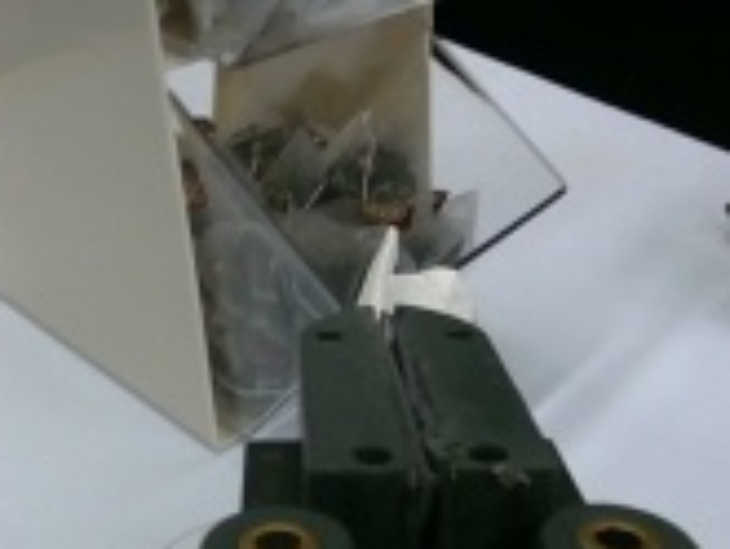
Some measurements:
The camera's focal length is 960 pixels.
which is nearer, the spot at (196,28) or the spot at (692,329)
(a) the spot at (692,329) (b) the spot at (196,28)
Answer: b
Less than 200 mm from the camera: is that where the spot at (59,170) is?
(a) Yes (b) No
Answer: b
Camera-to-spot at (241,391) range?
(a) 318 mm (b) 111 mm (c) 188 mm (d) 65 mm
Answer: a
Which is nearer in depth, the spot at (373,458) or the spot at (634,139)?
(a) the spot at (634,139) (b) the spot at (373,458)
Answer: b
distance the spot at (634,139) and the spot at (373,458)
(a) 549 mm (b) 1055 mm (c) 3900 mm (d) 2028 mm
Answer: a
